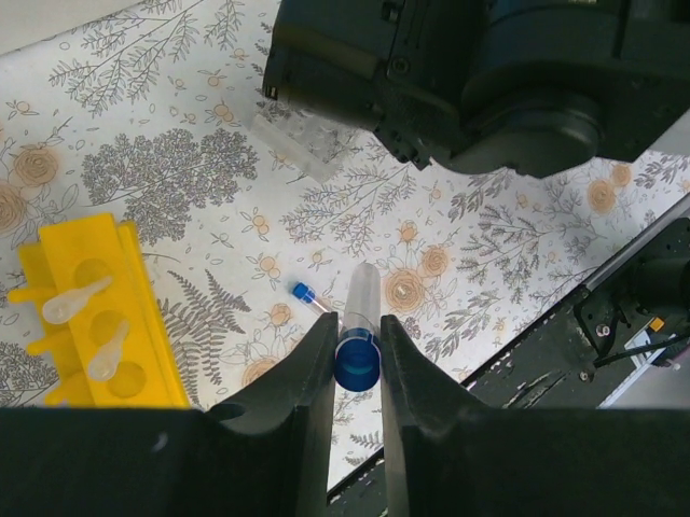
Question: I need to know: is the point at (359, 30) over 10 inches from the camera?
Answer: nope

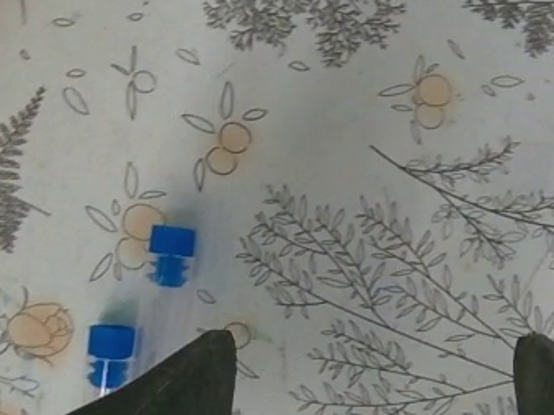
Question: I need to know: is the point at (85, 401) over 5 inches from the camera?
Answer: yep

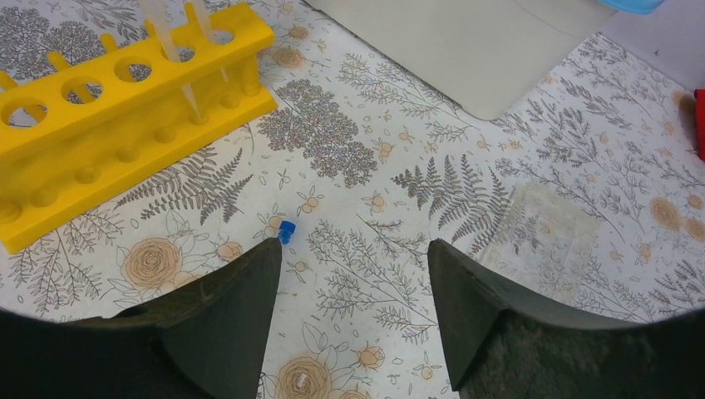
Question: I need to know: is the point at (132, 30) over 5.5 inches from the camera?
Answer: yep

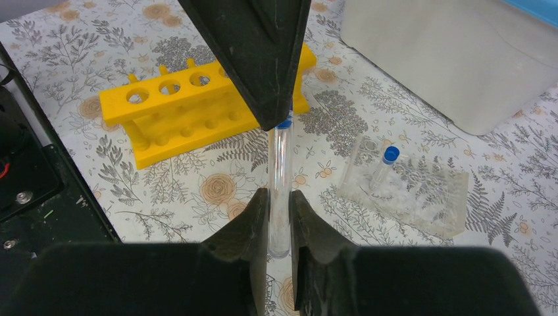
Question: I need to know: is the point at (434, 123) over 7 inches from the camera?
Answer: yep

